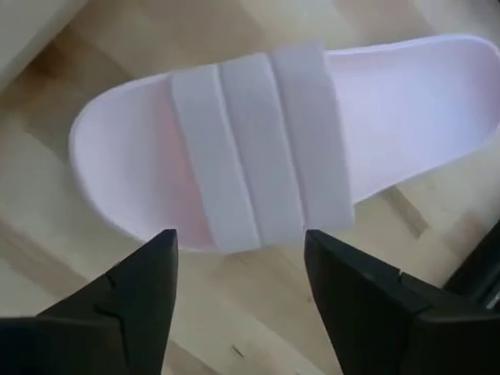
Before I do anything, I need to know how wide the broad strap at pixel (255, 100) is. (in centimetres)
My estimate is 7.6 centimetres.
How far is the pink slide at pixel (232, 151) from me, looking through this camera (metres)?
It's 0.167 metres away.
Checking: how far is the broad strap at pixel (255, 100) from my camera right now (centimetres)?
Depth: 16.1 centimetres.
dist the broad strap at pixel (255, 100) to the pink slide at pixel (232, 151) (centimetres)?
Looks like 2.7 centimetres.
